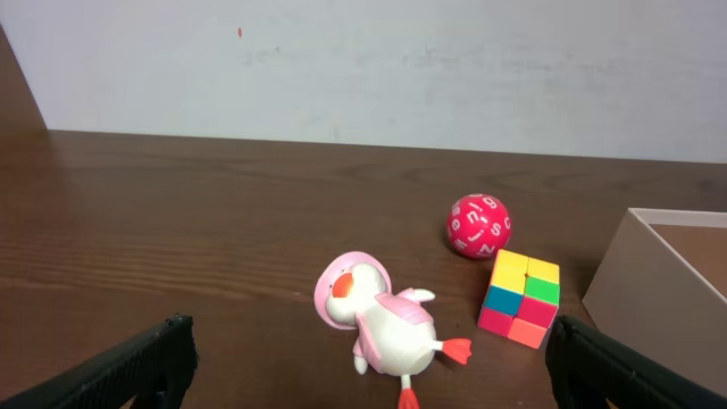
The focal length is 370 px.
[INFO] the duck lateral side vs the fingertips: right
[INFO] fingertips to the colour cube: 21.5 cm
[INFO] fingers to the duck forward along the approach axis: 10.5 cm
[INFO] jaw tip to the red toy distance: 27.1 cm
